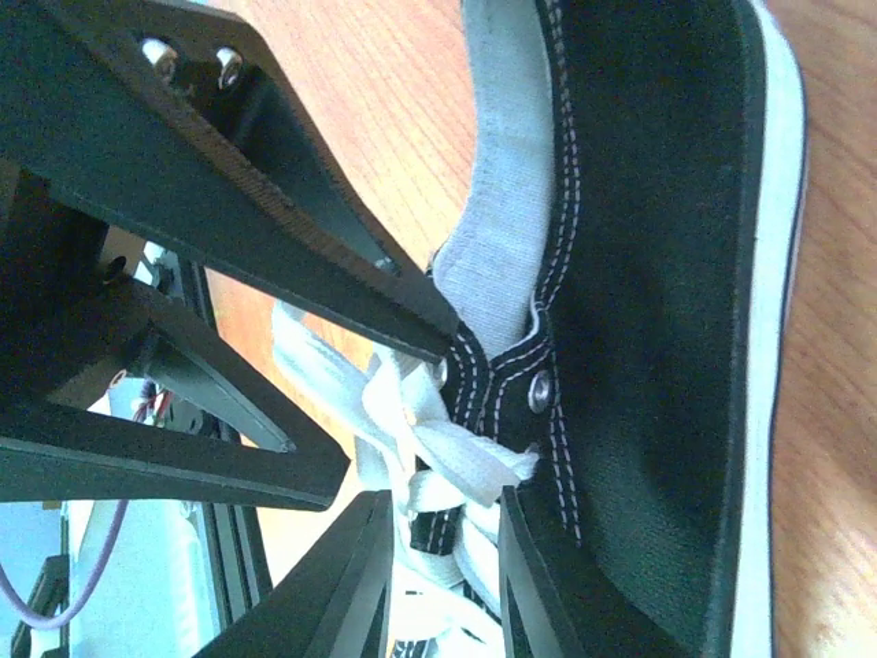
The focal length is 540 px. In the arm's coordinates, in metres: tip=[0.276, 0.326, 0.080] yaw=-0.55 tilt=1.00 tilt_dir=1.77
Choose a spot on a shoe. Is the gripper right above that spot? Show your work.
Shoe: pixel (613, 270)
Where the gripper would land: (572, 503)
Error right in the picture ~ 0.016 m
Error up in the picture ~ 0.051 m
Picture right, in the arm's axes = (cos(yaw), sin(yaw)) = (cos(-0.55), sin(-0.55)) = (0.853, -0.523)
Picture up, in the arm's axes = (-sin(yaw), cos(yaw)) = (0.523, 0.853)
Move = error right * picture right + error up * picture up = 0.016 * (0.853, -0.523) + 0.051 * (0.523, 0.853) = (0.040, 0.035) m
Goal = tip + move = (0.276, 0.326) + (0.040, 0.035) = (0.316, 0.361) m
Length of the move = sqrt(0.040**2 + 0.035**2) = 0.053 m
Lined up (within 0.02 m)? 0.053 >= 0.02, so no
